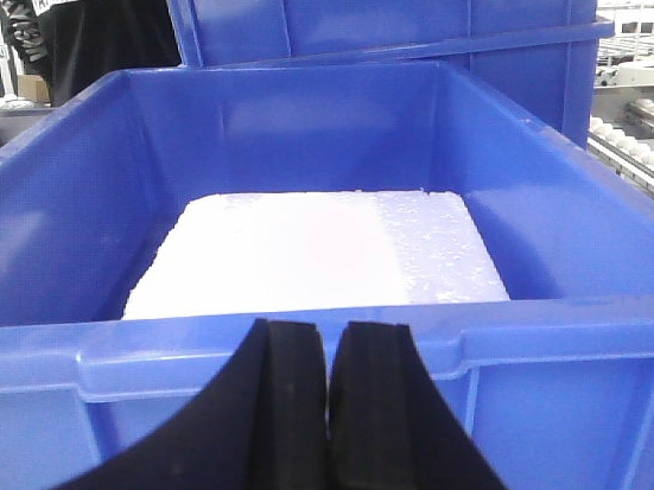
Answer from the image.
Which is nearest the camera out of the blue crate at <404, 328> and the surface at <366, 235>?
the blue crate at <404, 328>

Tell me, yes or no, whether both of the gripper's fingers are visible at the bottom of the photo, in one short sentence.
Yes, two dark gripper fingers are visible at the bottom.

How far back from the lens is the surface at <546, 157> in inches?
roughly 14.1 inches

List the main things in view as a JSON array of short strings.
["blue plastic bin", "white block inside the bin", "dark gripper fingers", "another blue plastic surface behind the bin", "black object at the upper left", "metal rails with white rollers at the right"]

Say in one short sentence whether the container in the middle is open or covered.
The container is open at the top.

